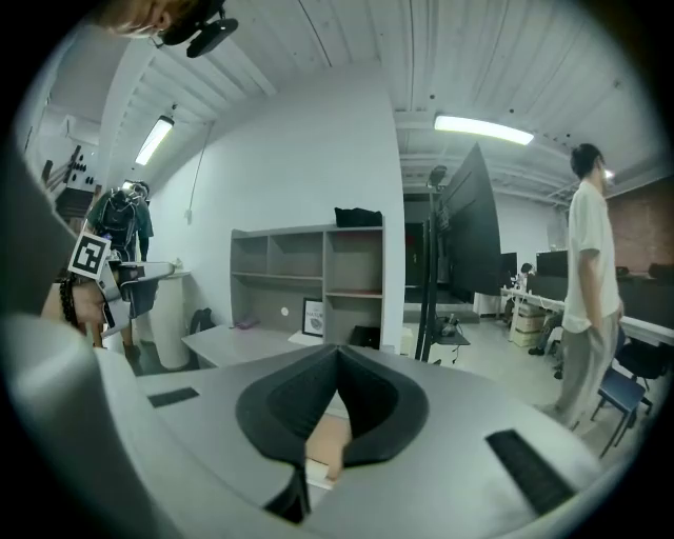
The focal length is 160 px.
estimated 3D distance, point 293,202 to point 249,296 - 663 millimeters.
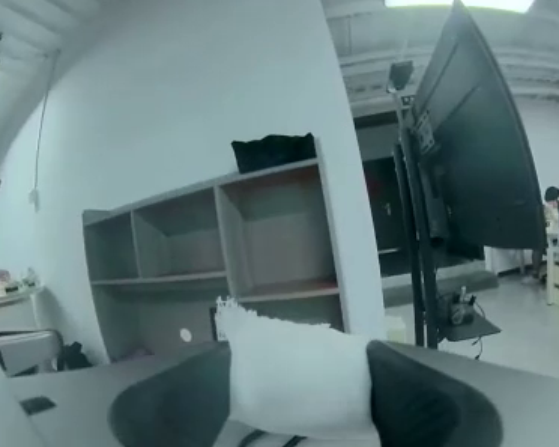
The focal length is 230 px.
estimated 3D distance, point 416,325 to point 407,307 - 1875 millimeters.
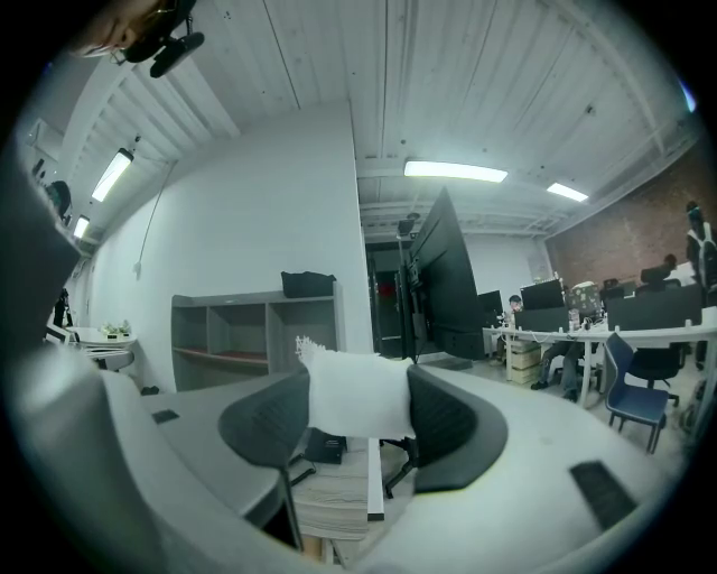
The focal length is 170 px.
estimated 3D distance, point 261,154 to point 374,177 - 1242 millimeters.
